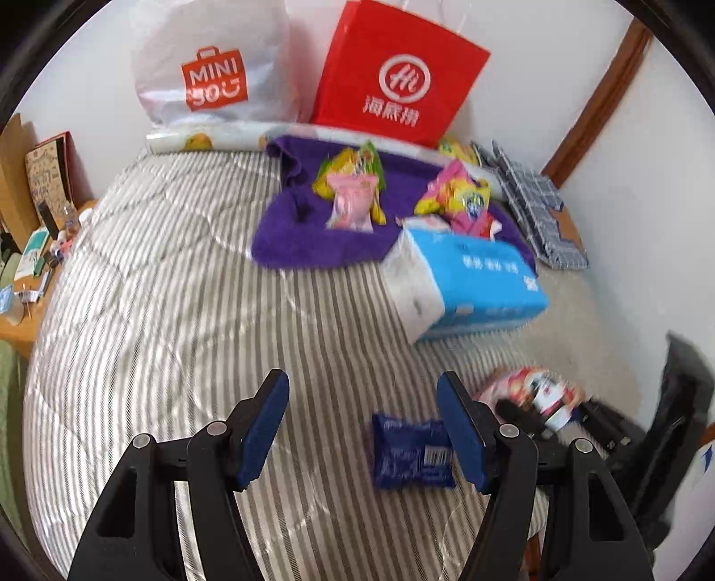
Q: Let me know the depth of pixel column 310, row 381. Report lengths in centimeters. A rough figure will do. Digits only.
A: 18
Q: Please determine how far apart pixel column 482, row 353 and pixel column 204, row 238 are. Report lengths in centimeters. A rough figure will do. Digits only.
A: 29
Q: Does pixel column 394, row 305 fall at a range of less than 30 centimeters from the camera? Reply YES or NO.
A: YES.
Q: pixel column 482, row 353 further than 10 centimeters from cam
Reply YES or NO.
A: YES.
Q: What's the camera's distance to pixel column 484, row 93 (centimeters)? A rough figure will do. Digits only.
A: 44
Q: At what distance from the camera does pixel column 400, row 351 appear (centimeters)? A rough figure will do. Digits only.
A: 22
